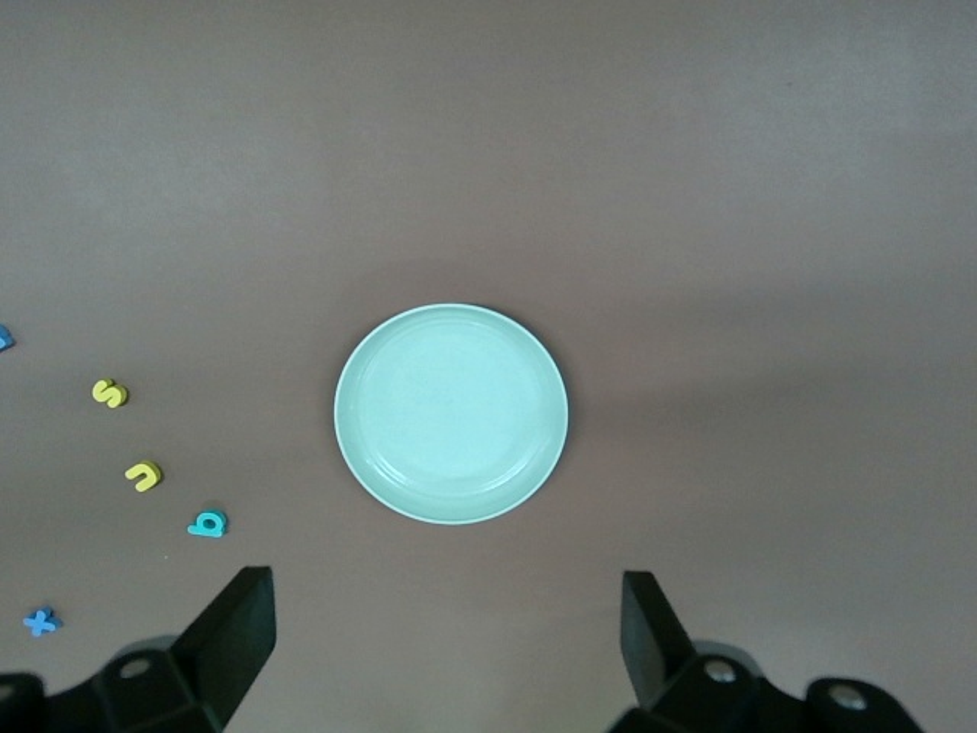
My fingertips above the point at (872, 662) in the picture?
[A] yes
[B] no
A

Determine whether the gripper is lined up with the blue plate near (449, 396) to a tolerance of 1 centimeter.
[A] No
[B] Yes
A

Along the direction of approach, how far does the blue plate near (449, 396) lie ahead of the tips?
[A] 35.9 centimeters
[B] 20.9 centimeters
A

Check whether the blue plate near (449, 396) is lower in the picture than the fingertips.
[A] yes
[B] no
B

